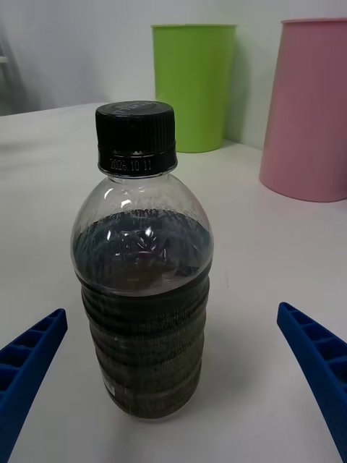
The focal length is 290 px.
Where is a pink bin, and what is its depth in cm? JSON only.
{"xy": [307, 108], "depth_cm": 36.5}
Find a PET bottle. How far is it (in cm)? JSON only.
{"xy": [141, 290], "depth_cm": 11.4}
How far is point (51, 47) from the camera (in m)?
1.19
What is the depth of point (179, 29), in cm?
47.2
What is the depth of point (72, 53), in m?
1.08
